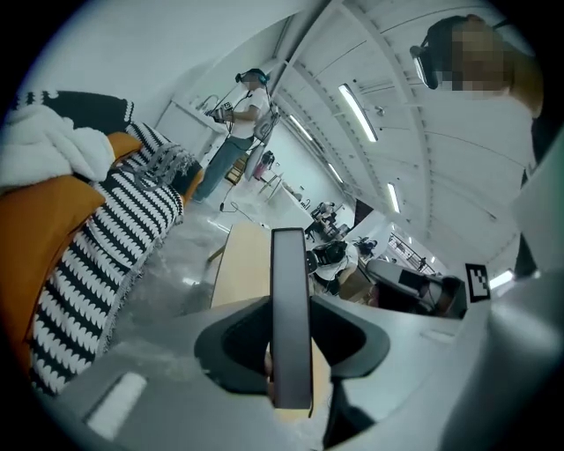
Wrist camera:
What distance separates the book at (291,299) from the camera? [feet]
about 0.3 ft
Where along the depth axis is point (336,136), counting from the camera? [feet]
about 10.9 ft
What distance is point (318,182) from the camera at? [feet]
about 15.1 ft
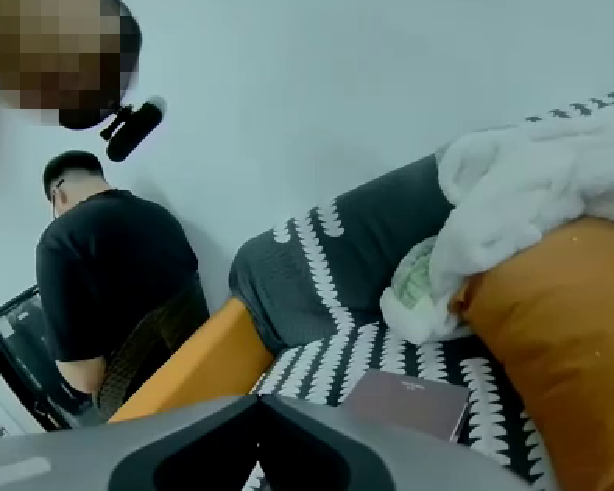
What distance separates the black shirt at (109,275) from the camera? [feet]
about 1.2 ft
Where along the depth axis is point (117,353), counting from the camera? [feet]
about 1.2 ft
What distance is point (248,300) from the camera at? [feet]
about 1.9 ft
